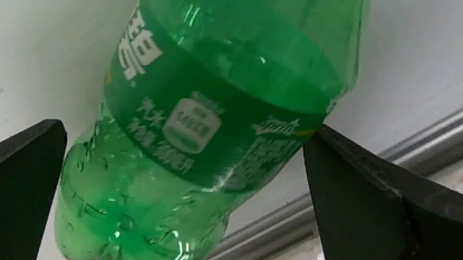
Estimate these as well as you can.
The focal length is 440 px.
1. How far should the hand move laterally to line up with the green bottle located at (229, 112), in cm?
Something like 1.3 cm right.
